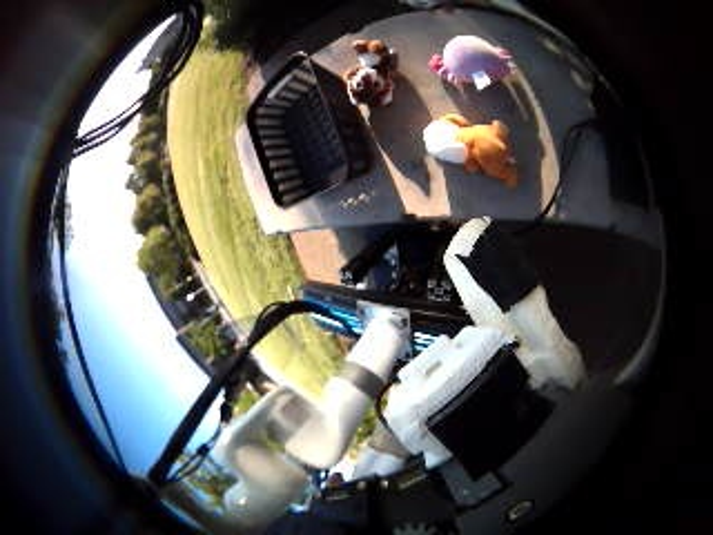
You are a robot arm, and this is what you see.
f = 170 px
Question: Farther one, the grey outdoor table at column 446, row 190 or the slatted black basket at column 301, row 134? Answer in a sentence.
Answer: The slatted black basket is further.

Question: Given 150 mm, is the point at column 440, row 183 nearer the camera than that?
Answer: nope

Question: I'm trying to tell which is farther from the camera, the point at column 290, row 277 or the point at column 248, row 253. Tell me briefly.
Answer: The point at column 248, row 253, by depth.

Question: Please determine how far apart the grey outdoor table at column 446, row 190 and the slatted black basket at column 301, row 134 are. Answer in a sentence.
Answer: The distance is about 471 mm.

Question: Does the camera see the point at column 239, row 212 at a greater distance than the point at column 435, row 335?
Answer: yep

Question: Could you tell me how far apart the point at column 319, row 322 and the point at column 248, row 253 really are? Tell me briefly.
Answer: Looks like 2610 mm.

